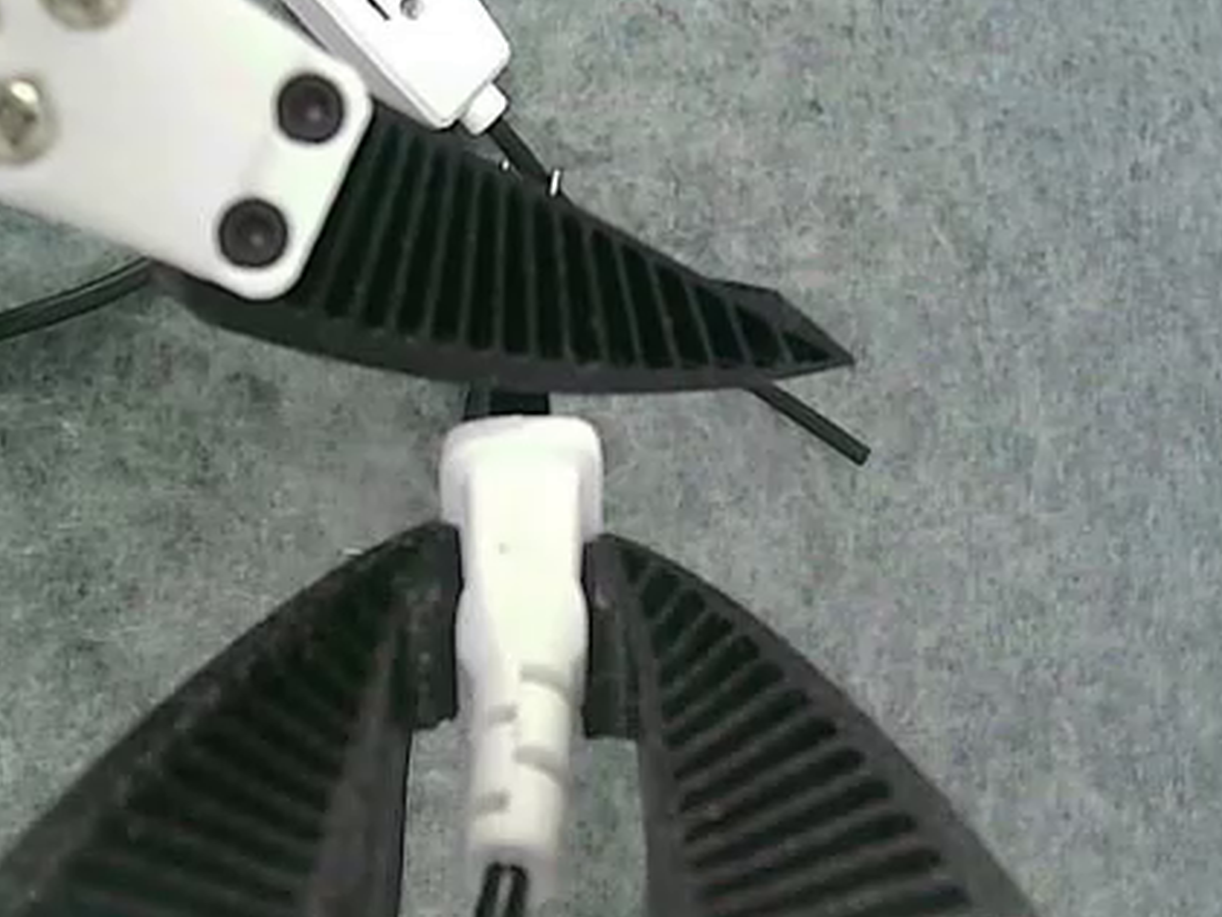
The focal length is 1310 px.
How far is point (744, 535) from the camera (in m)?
0.342
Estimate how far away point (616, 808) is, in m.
0.320
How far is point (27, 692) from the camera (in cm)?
26.8
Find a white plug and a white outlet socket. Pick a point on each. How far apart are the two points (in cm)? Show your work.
White plug: at (526, 665), depth ≈ 11.8 cm
White outlet socket: at (393, 4), depth ≈ 29.0 cm
Difference in the image plane ≈ 11.3 cm
Depth difference = 29.0 − 11.8 = 17.2 cm
Total distance = √(difference in the image plane² + depth difference²) = √(11.3² + 17.2²) = 20.6 cm
